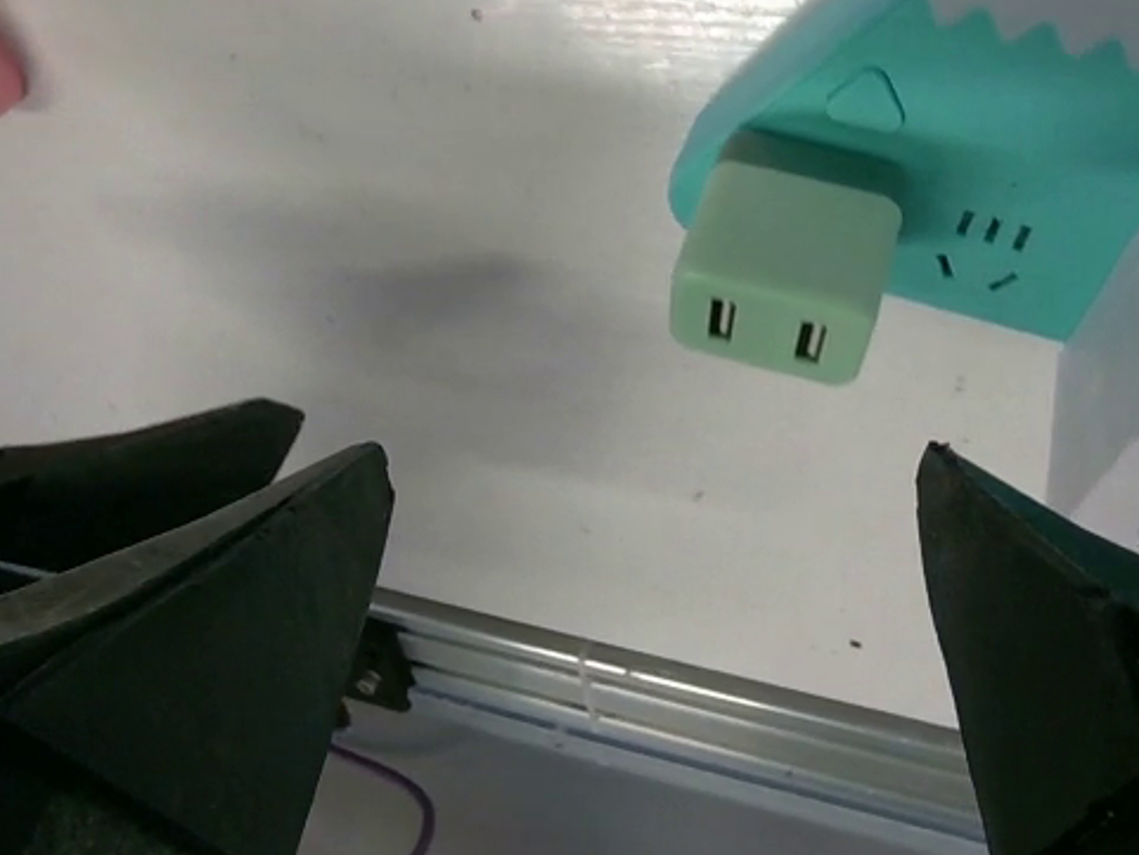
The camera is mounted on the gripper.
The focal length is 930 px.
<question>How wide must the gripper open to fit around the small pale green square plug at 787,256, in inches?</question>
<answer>~1.5 inches</answer>
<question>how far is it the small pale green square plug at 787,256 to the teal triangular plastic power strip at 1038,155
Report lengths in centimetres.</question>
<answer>~5.5 centimetres</answer>
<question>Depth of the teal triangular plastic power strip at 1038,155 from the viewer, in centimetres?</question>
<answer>~18.5 centimetres</answer>
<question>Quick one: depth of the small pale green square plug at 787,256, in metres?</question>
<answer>~0.179 metres</answer>
